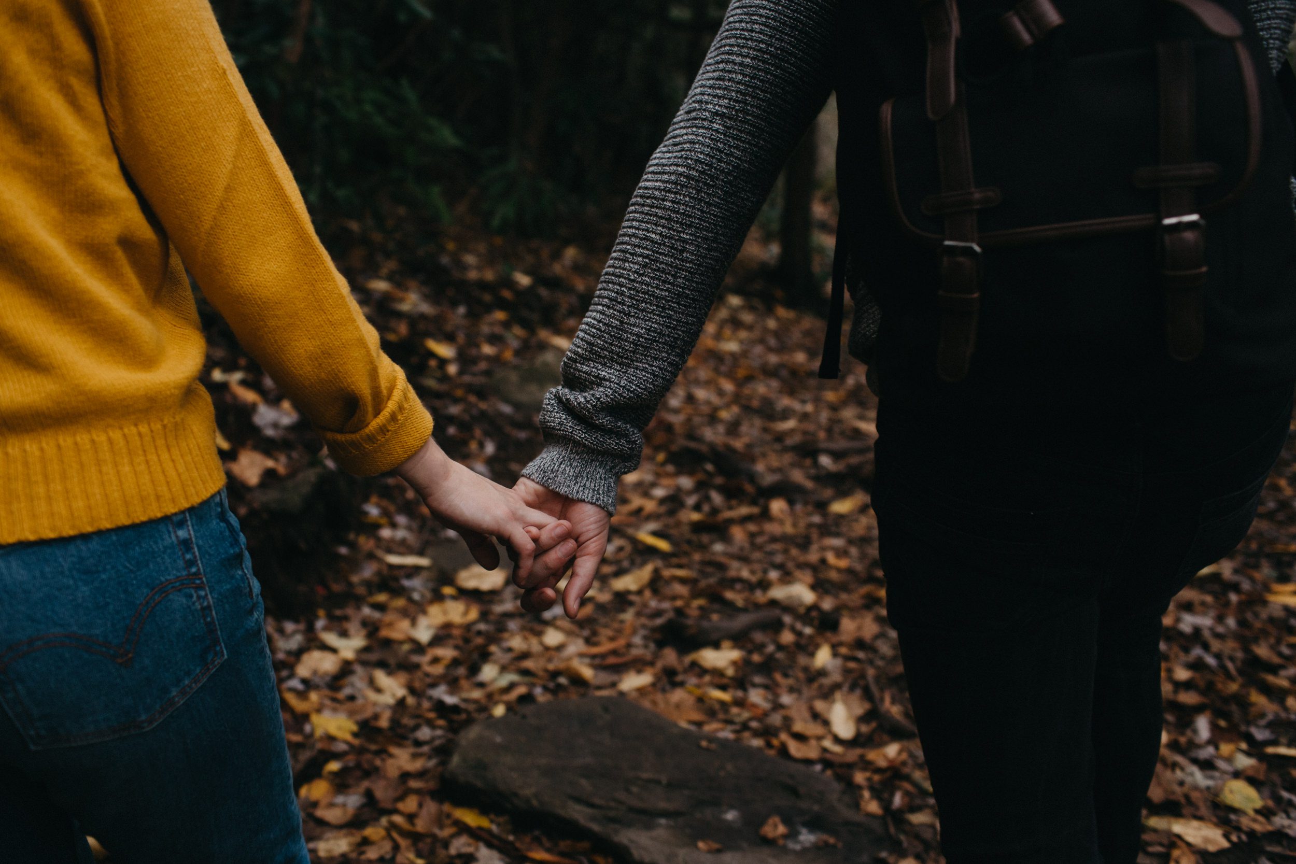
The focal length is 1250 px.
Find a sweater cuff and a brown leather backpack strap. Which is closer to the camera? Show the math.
Sweater cuff: at (384, 435), depth ~ 105.6 cm
Brown leather backpack strap: at (1180, 203), depth ~ 94.3 cm
Depths: 94.3 < 105.6
Answer: brown leather backpack strap
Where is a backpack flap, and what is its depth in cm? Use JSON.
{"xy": [1077, 148], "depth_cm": 95.6}
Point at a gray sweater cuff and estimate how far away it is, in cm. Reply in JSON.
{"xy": [578, 473], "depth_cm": 131.6}
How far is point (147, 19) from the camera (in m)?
0.876
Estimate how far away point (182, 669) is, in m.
0.915
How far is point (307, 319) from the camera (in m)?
0.969
